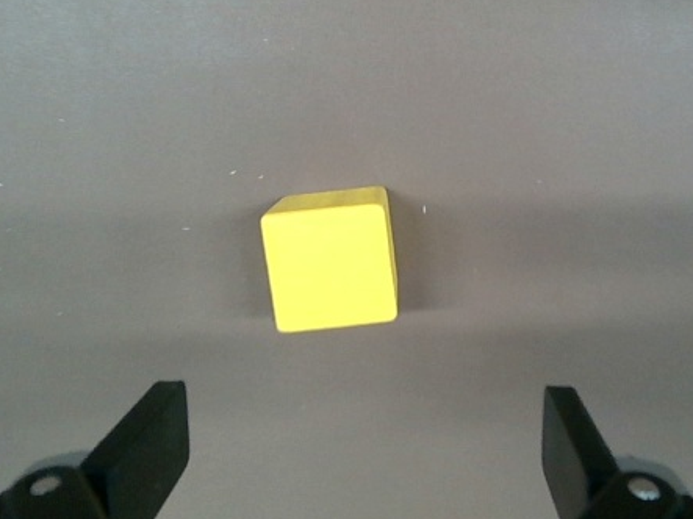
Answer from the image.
The yellow block has a depth from the camera of 24 cm.
In the tool frame, the up-or-down offset from the tool line to the yellow block is 3 cm up.
The lateral move that lines the hand up with the yellow block is 2 cm to the left.
